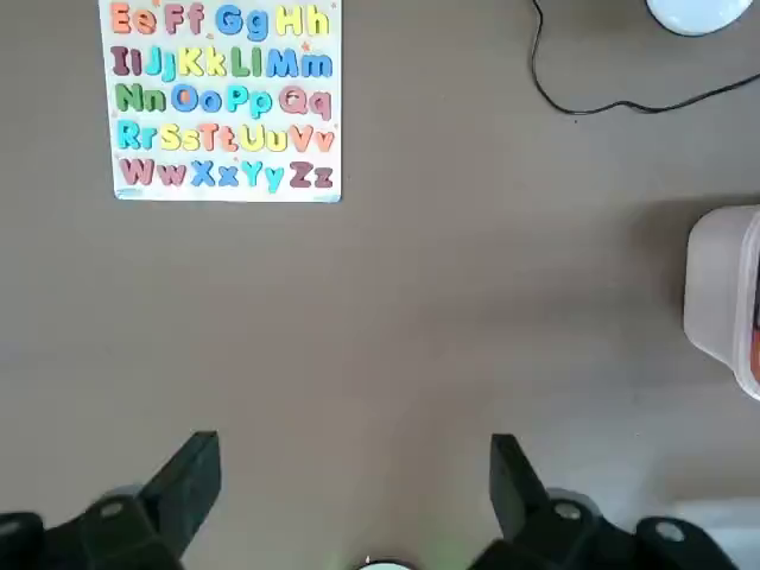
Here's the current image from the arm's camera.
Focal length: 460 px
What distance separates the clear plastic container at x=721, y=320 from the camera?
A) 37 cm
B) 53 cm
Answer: B
